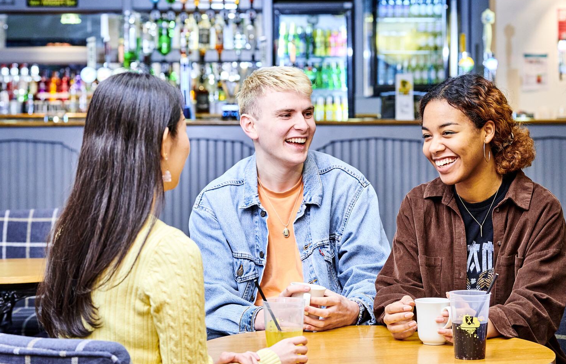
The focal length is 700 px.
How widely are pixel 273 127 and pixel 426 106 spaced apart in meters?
0.52

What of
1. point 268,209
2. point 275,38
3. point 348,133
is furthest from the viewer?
point 275,38

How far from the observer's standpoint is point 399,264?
198 cm

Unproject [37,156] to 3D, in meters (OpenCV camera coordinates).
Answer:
(-1.75, -0.18, 5.09)

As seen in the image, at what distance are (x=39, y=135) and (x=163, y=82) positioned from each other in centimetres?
387

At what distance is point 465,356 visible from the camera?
1.48m

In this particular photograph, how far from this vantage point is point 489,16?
665cm

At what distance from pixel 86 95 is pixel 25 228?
418cm

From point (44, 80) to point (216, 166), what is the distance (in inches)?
138

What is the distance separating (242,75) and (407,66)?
1.79 m

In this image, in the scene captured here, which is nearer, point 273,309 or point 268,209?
point 273,309

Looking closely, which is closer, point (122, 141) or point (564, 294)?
point (122, 141)

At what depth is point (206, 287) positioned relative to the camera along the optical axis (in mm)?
2107

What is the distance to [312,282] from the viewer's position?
2199 mm

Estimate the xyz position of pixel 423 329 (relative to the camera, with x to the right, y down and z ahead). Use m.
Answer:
(0.32, 0.34, 1.62)

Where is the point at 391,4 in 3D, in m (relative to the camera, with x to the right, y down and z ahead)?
(1.16, -1.90, 7.39)

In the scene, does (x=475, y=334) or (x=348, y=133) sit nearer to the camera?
(x=475, y=334)

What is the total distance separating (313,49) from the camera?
7489mm

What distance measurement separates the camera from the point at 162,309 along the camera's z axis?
1333mm

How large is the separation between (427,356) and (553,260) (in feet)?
1.61

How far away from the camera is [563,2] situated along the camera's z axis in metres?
7.44

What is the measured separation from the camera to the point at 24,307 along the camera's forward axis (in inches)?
136

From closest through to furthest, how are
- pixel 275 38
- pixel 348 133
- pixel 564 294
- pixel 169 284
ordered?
pixel 169 284 < pixel 564 294 < pixel 348 133 < pixel 275 38
